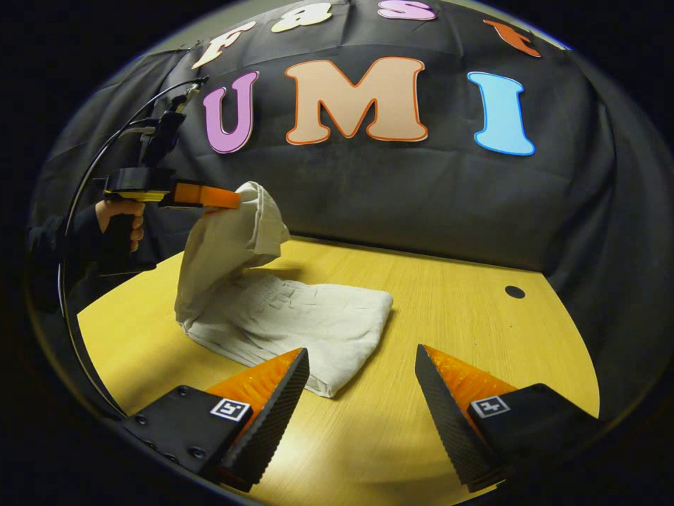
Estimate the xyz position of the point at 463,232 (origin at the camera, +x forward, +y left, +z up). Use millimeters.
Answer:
(503, -315, 59)

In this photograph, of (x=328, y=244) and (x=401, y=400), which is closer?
(x=401, y=400)

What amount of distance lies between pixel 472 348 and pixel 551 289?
1.139ft

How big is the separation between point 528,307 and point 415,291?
0.259m

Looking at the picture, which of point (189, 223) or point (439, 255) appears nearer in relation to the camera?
point (439, 255)

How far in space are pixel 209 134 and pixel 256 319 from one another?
29.00 inches

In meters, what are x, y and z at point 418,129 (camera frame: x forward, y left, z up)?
(0.425, -0.179, 0.326)

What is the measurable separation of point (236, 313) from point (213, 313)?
52mm

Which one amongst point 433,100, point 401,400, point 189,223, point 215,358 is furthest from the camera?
point 189,223

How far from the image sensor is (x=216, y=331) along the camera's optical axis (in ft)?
1.035

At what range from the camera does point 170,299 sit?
432 mm

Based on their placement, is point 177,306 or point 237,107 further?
point 237,107

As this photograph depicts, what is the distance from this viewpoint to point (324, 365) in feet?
0.798

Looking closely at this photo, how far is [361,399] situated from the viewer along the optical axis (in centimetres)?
22.2

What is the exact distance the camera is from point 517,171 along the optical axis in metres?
0.368

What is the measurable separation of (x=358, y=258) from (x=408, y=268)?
139 mm

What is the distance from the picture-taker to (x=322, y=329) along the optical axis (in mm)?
314

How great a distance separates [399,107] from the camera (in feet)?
1.357

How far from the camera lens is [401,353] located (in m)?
0.291

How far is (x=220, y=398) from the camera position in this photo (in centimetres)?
6.9

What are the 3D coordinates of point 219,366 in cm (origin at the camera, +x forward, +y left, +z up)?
(26.4, 18.1, -18.7)

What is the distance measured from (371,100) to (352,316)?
1.764ft

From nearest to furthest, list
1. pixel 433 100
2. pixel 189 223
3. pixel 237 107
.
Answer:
pixel 433 100, pixel 237 107, pixel 189 223
